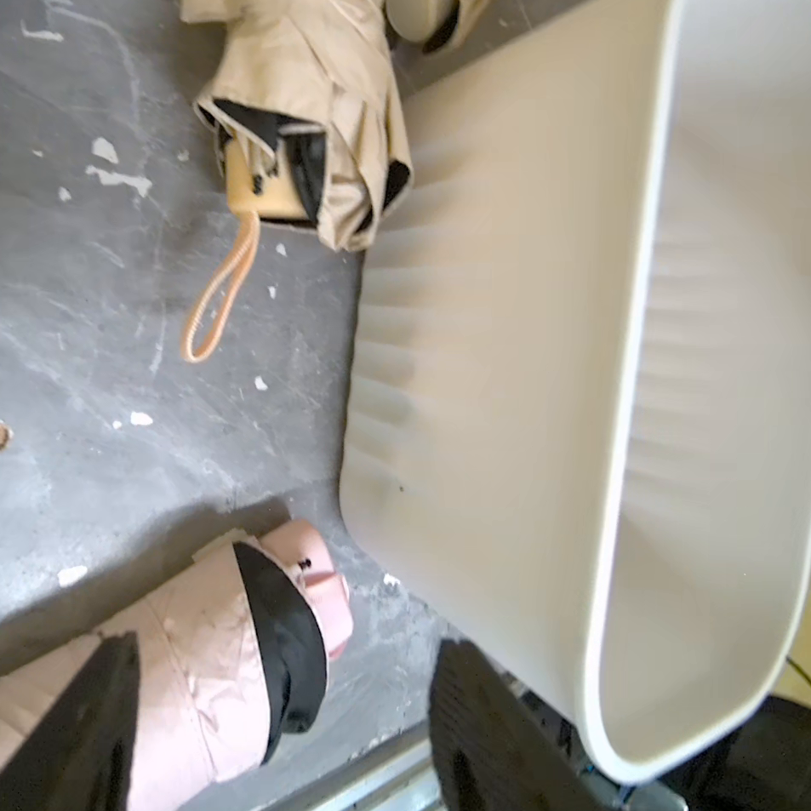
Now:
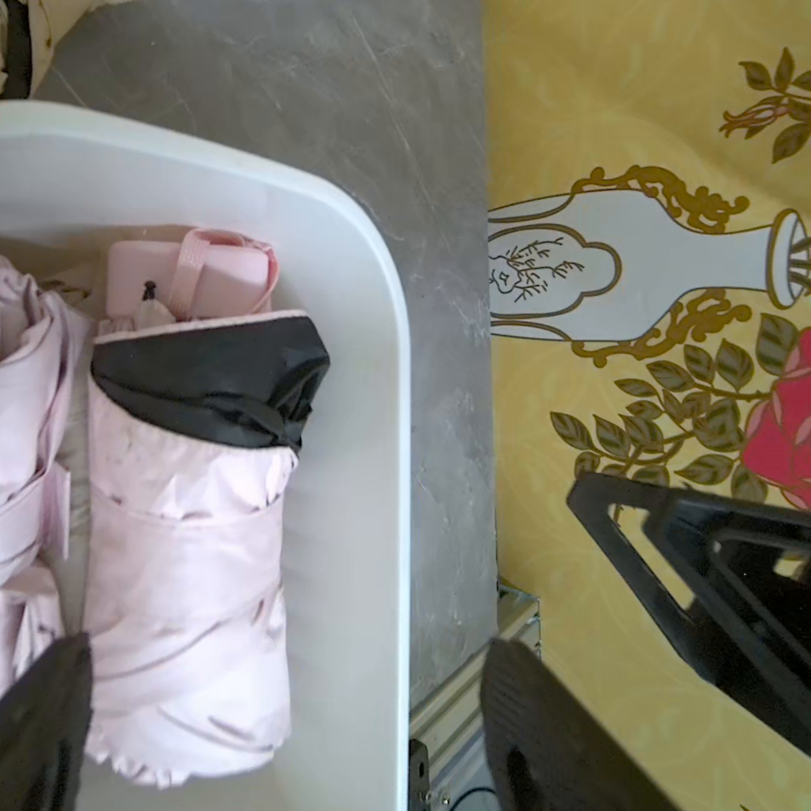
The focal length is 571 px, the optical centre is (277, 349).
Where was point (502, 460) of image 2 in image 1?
hidden
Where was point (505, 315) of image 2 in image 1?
hidden
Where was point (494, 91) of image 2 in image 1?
out of view
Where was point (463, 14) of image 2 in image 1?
out of view
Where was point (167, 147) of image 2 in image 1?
out of view
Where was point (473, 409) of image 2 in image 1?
hidden
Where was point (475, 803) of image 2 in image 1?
hidden
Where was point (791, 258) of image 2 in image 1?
out of view
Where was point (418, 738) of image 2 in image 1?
hidden
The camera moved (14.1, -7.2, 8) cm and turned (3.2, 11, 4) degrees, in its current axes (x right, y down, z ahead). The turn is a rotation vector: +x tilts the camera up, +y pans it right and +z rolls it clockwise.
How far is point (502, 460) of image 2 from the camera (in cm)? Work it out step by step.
Same point in image 1: hidden, so can't triangulate
Depth ~ 59.2 cm
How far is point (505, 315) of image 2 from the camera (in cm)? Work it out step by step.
Same point in image 1: hidden, so can't triangulate
Depth ~ 57.5 cm
